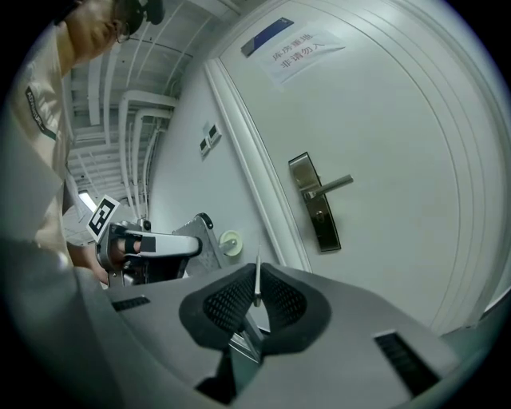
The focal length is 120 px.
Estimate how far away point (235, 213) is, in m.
0.595
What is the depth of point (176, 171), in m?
0.987
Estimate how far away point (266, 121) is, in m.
0.402
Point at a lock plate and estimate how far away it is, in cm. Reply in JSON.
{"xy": [304, 173], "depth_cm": 36.1}
